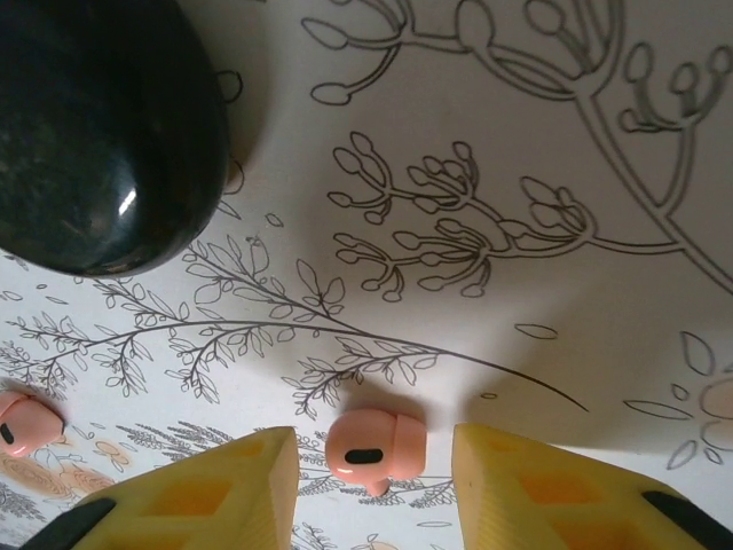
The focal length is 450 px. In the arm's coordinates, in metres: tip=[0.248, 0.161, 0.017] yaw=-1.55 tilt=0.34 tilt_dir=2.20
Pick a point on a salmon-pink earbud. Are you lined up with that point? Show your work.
Salmon-pink earbud: pixel (375, 445)
Spot straight below the gripper: (375, 445)
Offset right in the image ~ 0.001 m
Offset up in the image ~ 0.002 m
Image right, in the arm's axes = (cos(yaw), sin(yaw)) = (cos(-1.55), sin(-1.55)) = (0.021, -1.000)
Image up, in the arm's axes = (-sin(yaw), cos(yaw)) = (1.000, 0.021)
Move = offset right * image right + offset up * image up = 0.001 * (0.021, -1.000) + 0.002 * (1.000, 0.021) = (0.002, -0.001) m
Goal = tip + move = (0.248, 0.161) + (0.002, -0.001) = (0.250, 0.160) m
Length of the move = sqrt(0.002**2 + (-0.001)**2) = 0.002 m
Lined up (within 0.02 m)? 0.002 < 0.02, so yes
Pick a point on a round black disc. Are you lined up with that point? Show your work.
Round black disc: pixel (104, 127)
Spot straight below the gripper: (375, 445)
Offset right in the image ~ -0.027 m
Offset up in the image ~ 0.068 m
Image right, in the arm's axes = (cos(yaw), sin(yaw)) = (cos(-1.55), sin(-1.55)) = (0.021, -1.000)
Image up, in the arm's axes = (-sin(yaw), cos(yaw)) = (1.000, 0.021)
Move = offset right * image right + offset up * image up = -0.027 * (0.021, -1.000) + 0.068 * (1.000, 0.021) = (0.067, 0.028) m
Goal = tip + move = (0.248, 0.161) + (0.067, 0.028) = (0.315, 0.189) m
Length of the move = sqrt(0.067**2 + 0.028**2) = 0.073 m
Lined up (within 0.02 m)? 0.073 >= 0.02, so no
